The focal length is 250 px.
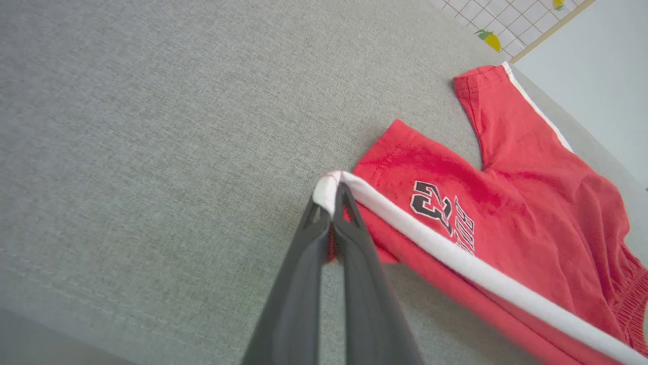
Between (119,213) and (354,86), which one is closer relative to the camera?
(119,213)

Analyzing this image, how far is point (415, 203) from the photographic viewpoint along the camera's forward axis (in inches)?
6.10

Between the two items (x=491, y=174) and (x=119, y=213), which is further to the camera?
(x=491, y=174)

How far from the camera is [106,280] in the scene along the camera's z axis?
0.108 metres

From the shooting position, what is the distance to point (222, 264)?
128 millimetres

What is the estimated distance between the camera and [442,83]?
0.240 metres

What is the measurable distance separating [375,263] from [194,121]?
0.130m

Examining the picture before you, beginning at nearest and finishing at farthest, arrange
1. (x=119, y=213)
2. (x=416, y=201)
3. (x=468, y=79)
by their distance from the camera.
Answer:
(x=119, y=213), (x=416, y=201), (x=468, y=79)

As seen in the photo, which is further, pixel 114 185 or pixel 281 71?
pixel 281 71

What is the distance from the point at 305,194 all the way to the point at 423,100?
5.69 inches

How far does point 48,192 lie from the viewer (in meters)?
0.110

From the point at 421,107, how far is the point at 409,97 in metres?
0.015

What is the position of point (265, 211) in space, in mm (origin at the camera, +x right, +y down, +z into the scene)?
(-33, 22, 142)

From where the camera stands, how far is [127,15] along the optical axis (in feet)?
0.497

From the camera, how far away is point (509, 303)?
12.2 cm

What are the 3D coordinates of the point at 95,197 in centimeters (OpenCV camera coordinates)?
(-11.0, 1.2, 11.6)

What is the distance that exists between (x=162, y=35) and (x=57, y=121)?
0.257 ft

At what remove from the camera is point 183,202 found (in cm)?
12.9

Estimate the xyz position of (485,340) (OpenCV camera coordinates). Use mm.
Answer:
(119, 123, 172)

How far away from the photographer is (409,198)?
15.6 centimetres

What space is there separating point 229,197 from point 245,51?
103 mm

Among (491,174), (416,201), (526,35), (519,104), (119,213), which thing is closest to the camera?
(119,213)

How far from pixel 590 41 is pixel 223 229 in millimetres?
1223
